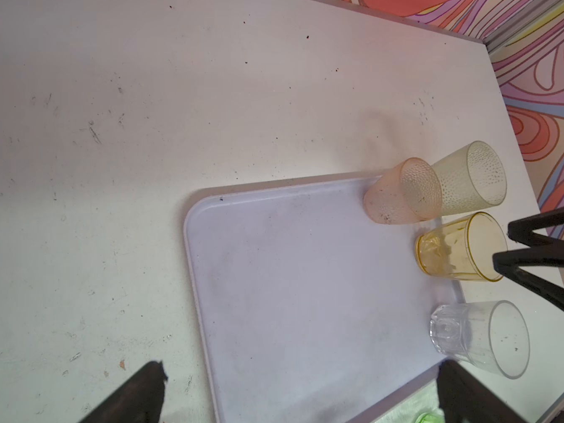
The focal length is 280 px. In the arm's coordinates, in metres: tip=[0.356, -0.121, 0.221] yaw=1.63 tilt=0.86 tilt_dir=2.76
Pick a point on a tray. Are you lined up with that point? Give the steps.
Tray: at (316, 297)
Where the gripper would land if lowered vertically: (201, 333)
Offset right in the image ≈ 0.127 m
Offset up in the image ≈ 0.033 m
Image right, in the arm's axes = (cos(yaw), sin(yaw)) = (cos(1.63), sin(1.63)) = (-0.059, 0.998)
Image up, in the arm's axes = (-sin(yaw), cos(yaw)) = (-0.998, -0.059)
Move = offset right × image right + offset up × image up = 0.127 × (-0.059, 0.998) + 0.033 × (-0.998, -0.059) = (-0.040, 0.125) m
Goal = tip + move = (0.356, -0.121) + (-0.040, 0.125) = (0.316, 0.004) m
Length of the move = √((-0.040)² + 0.125²) = 0.131 m
Lined up (within 0.02 m)? 0.131 ≥ 0.02, so no
